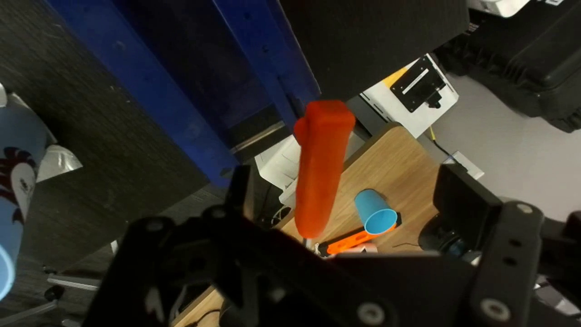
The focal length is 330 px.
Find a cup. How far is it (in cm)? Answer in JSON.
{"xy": [378, 216], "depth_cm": 75.4}
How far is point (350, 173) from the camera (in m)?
0.756
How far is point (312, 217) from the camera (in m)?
0.165
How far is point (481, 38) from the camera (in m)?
1.131
